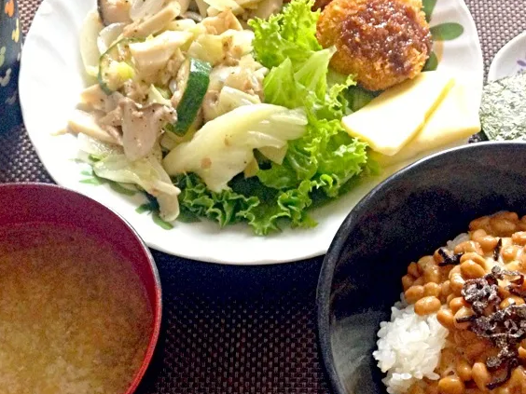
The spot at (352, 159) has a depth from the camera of 475 mm.
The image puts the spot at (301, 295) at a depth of 470 mm.
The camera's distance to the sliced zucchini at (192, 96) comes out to 487 mm.
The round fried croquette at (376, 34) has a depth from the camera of 491 mm.
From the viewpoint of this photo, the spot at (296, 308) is 467 mm away.
